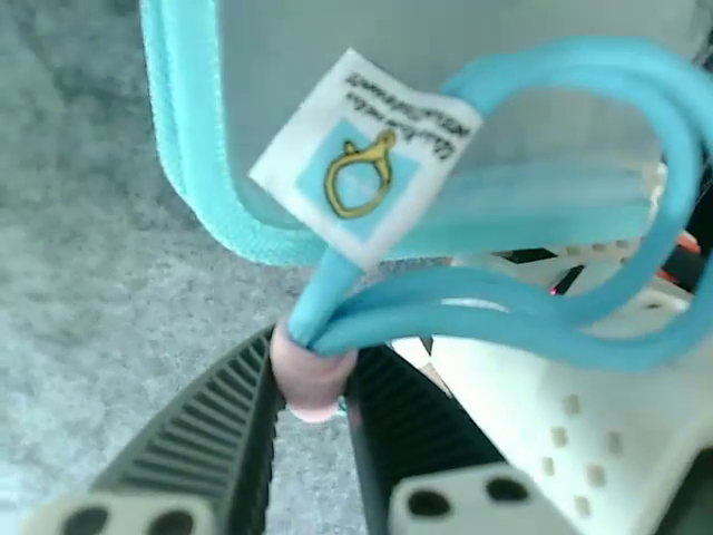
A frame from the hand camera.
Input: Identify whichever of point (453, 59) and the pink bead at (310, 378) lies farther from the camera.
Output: point (453, 59)
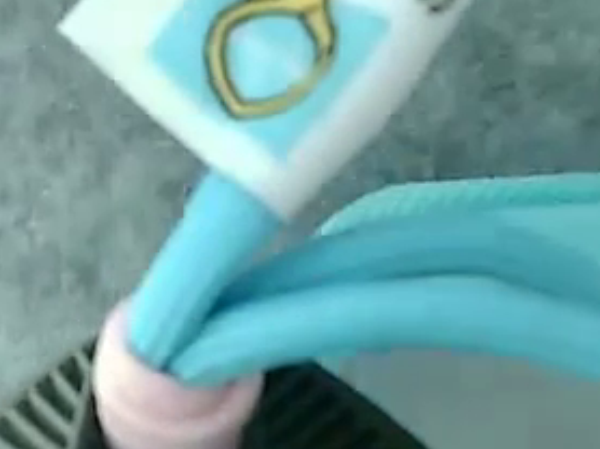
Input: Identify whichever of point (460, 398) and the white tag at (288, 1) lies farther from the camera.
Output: point (460, 398)
